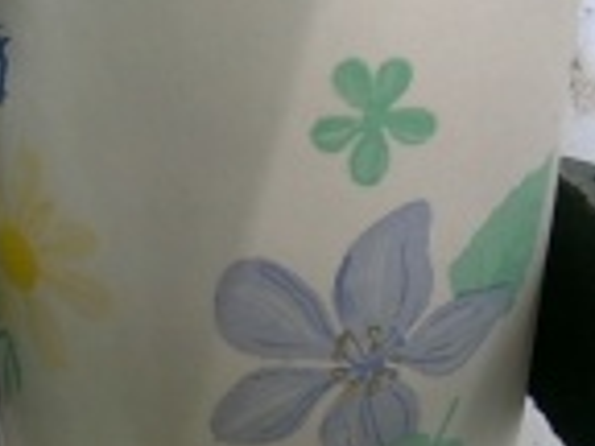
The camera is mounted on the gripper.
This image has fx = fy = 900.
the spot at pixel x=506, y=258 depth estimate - 70 mm
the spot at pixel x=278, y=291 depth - 62 mm
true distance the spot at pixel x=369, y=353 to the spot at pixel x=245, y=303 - 10 mm
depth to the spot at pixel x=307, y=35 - 56 mm
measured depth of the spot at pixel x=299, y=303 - 62 mm
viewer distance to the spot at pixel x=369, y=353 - 65 mm
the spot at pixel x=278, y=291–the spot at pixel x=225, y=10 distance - 19 mm
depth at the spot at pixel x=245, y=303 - 62 mm
